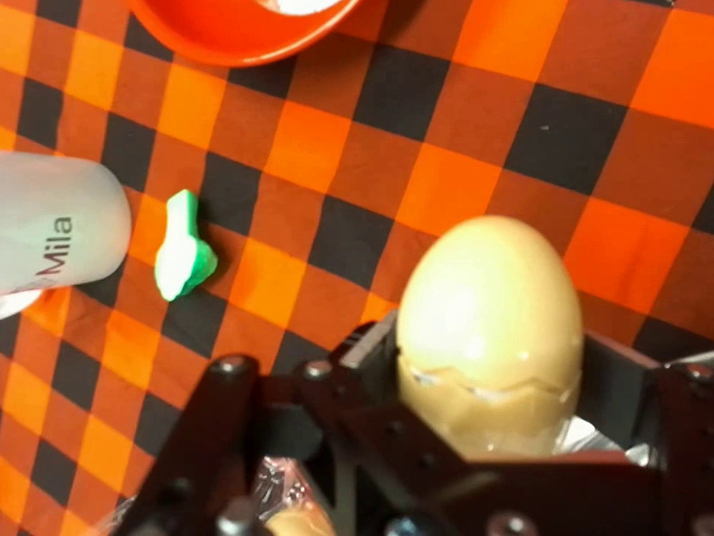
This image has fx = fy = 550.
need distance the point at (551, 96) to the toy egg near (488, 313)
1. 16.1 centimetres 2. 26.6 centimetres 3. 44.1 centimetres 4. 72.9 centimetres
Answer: 1.
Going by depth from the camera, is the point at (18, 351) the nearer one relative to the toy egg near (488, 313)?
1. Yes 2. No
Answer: 2.
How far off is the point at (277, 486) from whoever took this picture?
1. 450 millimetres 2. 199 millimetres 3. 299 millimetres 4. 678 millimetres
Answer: 3.
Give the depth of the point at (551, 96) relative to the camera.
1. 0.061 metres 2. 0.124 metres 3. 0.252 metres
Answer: 3.
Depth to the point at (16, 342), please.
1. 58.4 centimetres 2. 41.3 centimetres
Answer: 2.
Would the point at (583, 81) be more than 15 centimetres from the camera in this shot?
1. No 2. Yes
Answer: 2.
